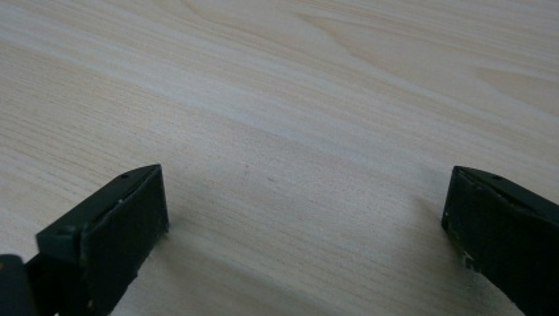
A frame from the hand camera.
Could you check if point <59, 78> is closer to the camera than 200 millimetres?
yes
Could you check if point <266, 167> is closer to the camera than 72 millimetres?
no
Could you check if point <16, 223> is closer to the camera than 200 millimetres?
yes
